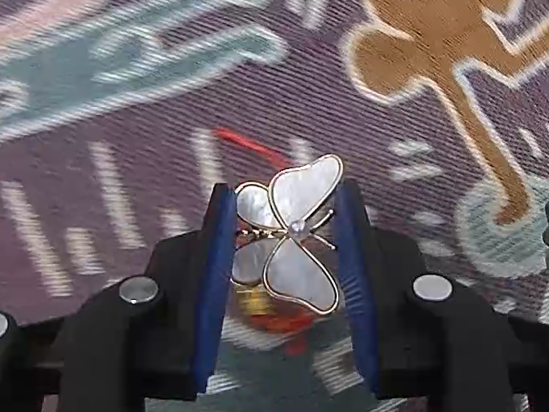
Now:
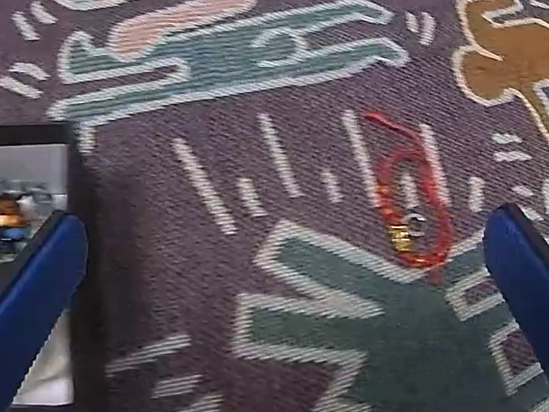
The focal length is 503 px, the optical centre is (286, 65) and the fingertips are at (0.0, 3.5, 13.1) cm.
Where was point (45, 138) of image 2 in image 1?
out of view
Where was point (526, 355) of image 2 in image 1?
out of view
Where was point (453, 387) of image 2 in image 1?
out of view
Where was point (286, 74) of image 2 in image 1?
[130, 89]
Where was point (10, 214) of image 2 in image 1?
out of view
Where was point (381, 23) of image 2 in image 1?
[256, 5]
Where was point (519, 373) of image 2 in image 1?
out of view
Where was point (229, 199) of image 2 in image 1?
[60, 255]
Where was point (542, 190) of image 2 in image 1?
[455, 215]
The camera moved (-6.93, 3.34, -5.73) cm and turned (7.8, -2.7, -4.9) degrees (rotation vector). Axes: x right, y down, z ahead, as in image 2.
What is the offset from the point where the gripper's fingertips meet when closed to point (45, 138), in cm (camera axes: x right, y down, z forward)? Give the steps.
Same point in image 1: out of view, so can't triangulate
Estimated depth ~ 19.0 cm
Right of the camera ~ -10.0 cm
Down from the camera ~ 3.0 cm
From the fingertips = (right, down, depth) - fingertips = (-10.0, 3.0, 19.0) - (0.0, 3.5, 13.1) = (-10.0, -0.5, 5.9) cm
Would closing now pinch that exact spot? no
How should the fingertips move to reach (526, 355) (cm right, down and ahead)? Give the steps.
Same point in image 1: out of view, so can't triangulate
Estimated depth ~ 19.5 cm
Right of the camera ~ 11.7 cm
Down from the camera ~ 14.1 cm
From the fingertips = (right, down, depth) - fingertips = (11.7, 14.1, 19.5) - (0.0, 3.5, 13.1) = (11.7, 10.6, 6.4) cm
Would closing now pinch that exact spot? no
